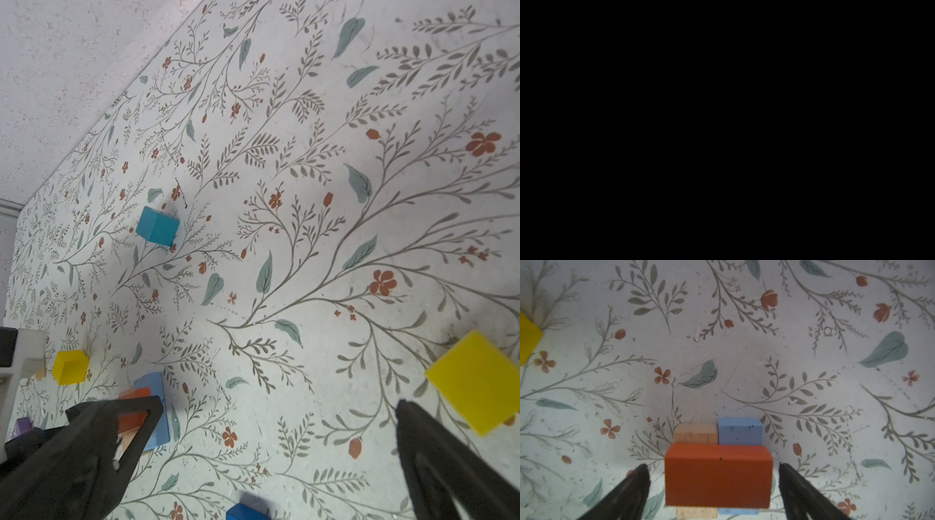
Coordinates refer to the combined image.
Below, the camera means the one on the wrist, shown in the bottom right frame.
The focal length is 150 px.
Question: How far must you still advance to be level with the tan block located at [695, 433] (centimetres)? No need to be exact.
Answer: 1

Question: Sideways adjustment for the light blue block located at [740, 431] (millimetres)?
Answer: 16 to the right

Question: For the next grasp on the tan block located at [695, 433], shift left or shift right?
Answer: left

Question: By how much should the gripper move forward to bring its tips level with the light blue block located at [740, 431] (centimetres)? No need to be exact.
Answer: 1

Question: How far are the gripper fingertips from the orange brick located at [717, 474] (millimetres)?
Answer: 14

